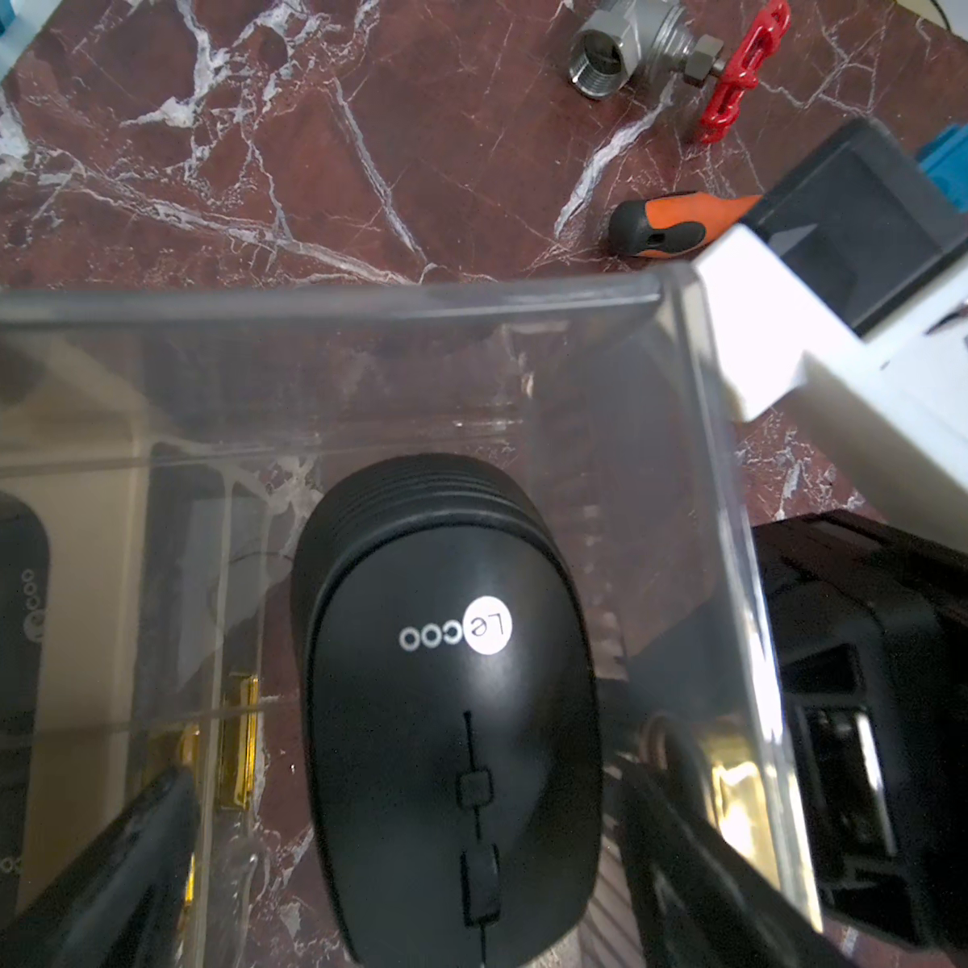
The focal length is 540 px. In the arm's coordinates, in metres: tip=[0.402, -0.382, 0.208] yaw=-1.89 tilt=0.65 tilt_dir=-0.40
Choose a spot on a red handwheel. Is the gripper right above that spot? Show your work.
Red handwheel: pixel (764, 35)
Where the gripper would land: (385, 657)
Offset right in the picture ~ 0.193 m
Offset up in the picture ~ 0.290 m
Picture right, in the arm's axes = (cos(yaw), sin(yaw)) = (cos(-1.89), sin(-1.89)) = (-0.314, -0.949)
Picture up, in the arm's axes = (-sin(yaw), cos(yaw)) = (0.949, -0.314)
Move = offset right * picture right + offset up * picture up = 0.193 * (-0.314, -0.949) + 0.290 * (0.949, -0.314) = (0.215, -0.274) m
Target = tip + move = (0.402, -0.382) + (0.215, -0.274) = (0.617, -0.656) m
Distance to move = sqrt(0.215**2 + (-0.274)**2) = 0.348 m
Lined up (within 0.02 m)? 0.348 >= 0.02, so no
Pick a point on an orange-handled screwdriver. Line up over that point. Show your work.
Orange-handled screwdriver: pixel (667, 227)
Where the gripper would land: (385, 657)
Offset right in the picture ~ 0.152 m
Offset up in the picture ~ 0.211 m
Picture right, in the arm's axes = (cos(yaw), sin(yaw)) = (cos(-1.89), sin(-1.89)) = (-0.314, -0.949)
Picture up, in the arm's axes = (-sin(yaw), cos(yaw)) = (0.949, -0.314)
Move = offset right * picture right + offset up * picture up = 0.152 * (-0.314, -0.949) + 0.211 * (0.949, -0.314) = (0.153, -0.211) m
Target = tip + move = (0.402, -0.382) + (0.153, -0.211) = (0.555, -0.593) m
Distance to move = sqrt(0.153**2 + (-0.211)**2) = 0.261 m
Lined up to begin with (within 0.02 m)? 0.261 >= 0.02, so no
